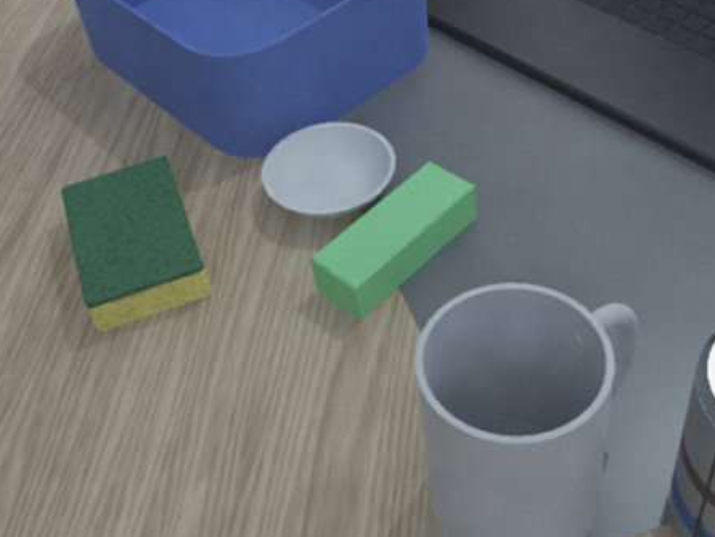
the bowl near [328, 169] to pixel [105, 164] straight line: 16.1cm
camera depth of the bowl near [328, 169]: 64.7cm
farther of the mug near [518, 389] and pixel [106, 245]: pixel [106, 245]
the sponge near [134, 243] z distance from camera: 58.8cm
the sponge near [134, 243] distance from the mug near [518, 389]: 24.8cm
